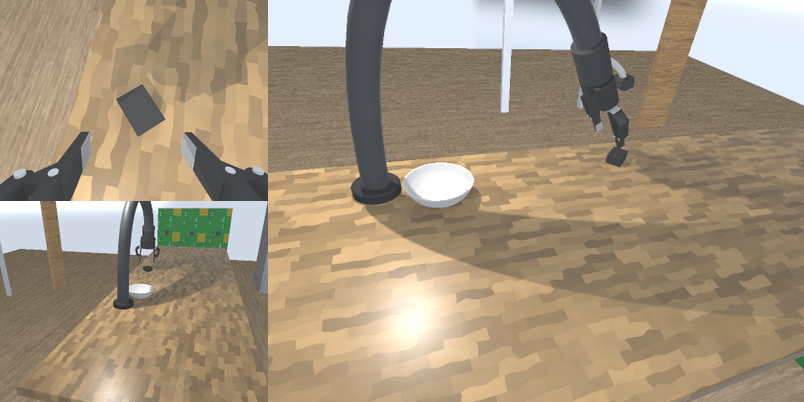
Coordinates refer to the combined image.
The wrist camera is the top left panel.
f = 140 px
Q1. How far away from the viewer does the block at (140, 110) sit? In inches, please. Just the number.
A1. 6.6

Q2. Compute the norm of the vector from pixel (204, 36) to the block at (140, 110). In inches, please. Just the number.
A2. 6.5

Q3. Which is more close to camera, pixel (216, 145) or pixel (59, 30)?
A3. pixel (216, 145)

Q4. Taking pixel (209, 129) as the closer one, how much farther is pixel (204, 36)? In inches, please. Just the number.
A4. 1.4

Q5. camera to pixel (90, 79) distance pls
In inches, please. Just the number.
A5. 8.0

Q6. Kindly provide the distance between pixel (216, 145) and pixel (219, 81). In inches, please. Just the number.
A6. 3.6

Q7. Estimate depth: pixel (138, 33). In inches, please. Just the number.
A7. 8.7

